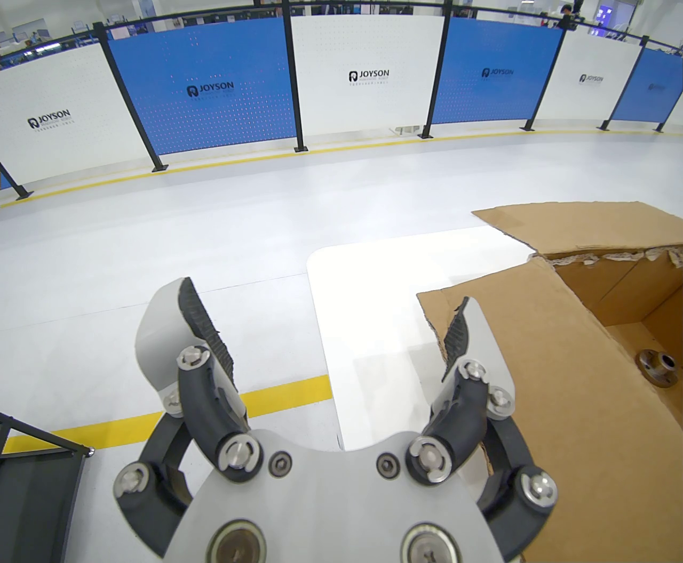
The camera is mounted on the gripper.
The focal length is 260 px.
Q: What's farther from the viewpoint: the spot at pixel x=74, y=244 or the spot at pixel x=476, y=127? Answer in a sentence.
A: Comparing the spot at pixel x=476, y=127 and the spot at pixel x=74, y=244, the more distant object is the spot at pixel x=476, y=127.
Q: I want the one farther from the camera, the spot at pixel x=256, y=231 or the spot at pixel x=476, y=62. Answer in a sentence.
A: Of the spot at pixel x=256, y=231 and the spot at pixel x=476, y=62, the one with the larger depth is the spot at pixel x=476, y=62.
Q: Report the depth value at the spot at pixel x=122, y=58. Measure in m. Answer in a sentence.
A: The range from the camera to the spot at pixel x=122, y=58 is 1.83 m.
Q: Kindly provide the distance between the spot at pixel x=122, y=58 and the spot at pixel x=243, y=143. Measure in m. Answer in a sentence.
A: The distance separating the spot at pixel x=122, y=58 and the spot at pixel x=243, y=143 is roughly 1.10 m.
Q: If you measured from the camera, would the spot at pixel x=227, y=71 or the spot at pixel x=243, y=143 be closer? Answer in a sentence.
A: Comparing how far the spot at pixel x=227, y=71 and the spot at pixel x=243, y=143 are from the camera, the nearer is the spot at pixel x=227, y=71.
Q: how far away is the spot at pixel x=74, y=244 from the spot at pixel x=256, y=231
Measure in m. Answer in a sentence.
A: The spot at pixel x=74, y=244 lies at a distance from the spot at pixel x=256, y=231 of about 1.28 m.
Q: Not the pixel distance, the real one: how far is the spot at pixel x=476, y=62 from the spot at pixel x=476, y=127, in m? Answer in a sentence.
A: The Euclidean distance from the spot at pixel x=476, y=62 to the spot at pixel x=476, y=127 measures 0.67 m.
